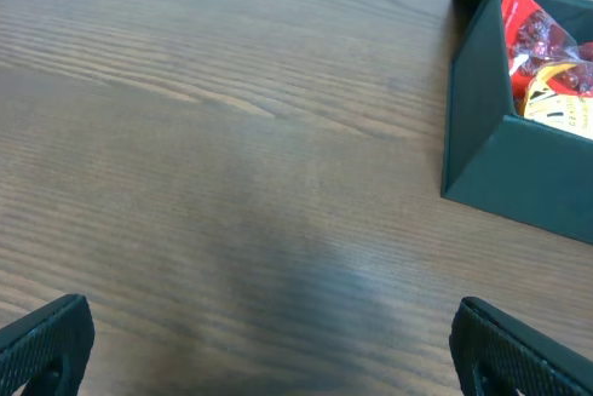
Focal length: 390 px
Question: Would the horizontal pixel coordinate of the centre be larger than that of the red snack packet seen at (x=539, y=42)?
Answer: no

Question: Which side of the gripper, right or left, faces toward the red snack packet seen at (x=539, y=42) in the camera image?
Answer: right

